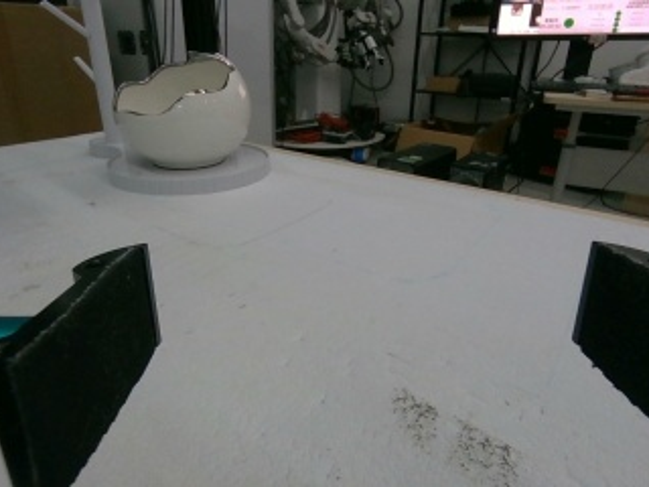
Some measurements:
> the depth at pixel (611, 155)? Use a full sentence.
Pixel (611, 155) appears at a camera distance of 2.170 m.
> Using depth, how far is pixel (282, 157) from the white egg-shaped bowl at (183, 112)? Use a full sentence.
Measured point to point, pixel (282, 157) and the white egg-shaped bowl at (183, 112) are 0.166 m apart.
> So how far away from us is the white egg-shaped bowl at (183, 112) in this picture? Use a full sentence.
Looking through the camera, the white egg-shaped bowl at (183, 112) is about 0.380 m away.
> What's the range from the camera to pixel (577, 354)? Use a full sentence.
The camera sees pixel (577, 354) at a depth of 0.203 m.
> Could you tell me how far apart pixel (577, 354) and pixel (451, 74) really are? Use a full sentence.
A string stretched from pixel (577, 354) to pixel (451, 74) would measure 2.768 m.
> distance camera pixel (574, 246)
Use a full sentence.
Seen from the camera, pixel (574, 246) lies at a depth of 0.300 m.
